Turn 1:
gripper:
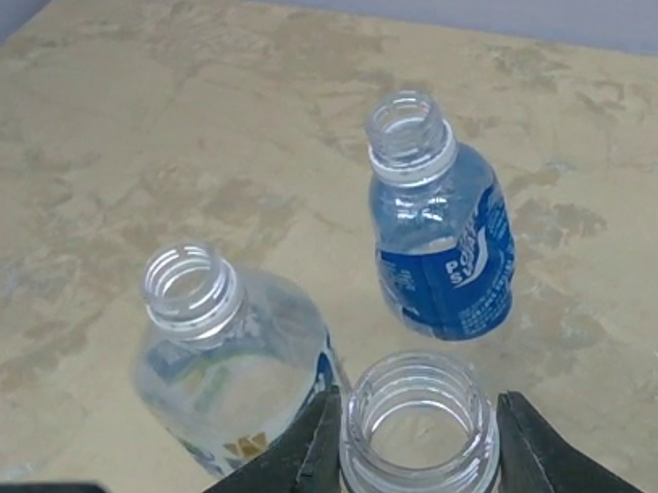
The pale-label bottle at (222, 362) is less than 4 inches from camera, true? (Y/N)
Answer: N
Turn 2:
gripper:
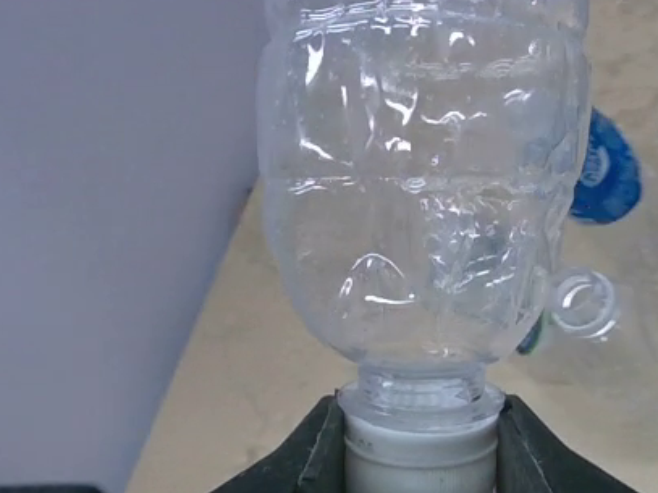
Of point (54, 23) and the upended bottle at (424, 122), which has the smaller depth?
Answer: the upended bottle at (424, 122)
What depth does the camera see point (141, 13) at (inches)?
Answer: 34.6 inches
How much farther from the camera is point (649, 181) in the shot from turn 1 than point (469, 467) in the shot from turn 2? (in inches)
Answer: 13.4 inches
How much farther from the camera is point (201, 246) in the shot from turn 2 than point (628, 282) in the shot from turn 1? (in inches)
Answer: 20.5 inches
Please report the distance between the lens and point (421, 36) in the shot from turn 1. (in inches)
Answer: 23.9 inches
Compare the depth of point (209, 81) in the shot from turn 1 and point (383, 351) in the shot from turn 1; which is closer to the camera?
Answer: point (383, 351) in the shot from turn 1
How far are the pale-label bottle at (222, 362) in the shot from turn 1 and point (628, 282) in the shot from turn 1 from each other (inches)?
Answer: 11.0 inches
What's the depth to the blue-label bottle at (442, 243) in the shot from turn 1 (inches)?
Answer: 10.1 inches
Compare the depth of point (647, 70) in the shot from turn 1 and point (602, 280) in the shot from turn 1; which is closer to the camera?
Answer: point (602, 280) in the shot from turn 1
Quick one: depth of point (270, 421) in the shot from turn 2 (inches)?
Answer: 28.4 inches
